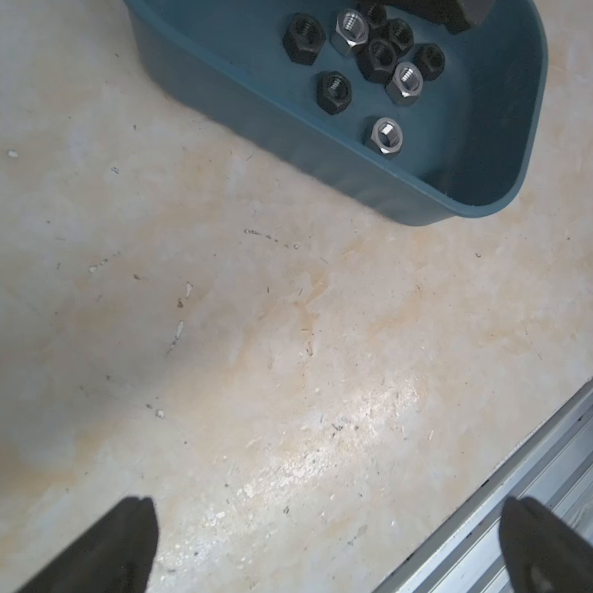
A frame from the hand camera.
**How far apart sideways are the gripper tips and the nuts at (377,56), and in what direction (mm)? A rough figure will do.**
43 to the right

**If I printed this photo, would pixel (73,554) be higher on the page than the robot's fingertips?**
No.

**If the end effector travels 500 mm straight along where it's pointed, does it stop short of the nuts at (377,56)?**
No.

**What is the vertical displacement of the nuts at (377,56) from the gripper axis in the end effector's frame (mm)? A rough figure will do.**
110 up

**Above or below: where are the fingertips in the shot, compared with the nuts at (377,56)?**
Below.

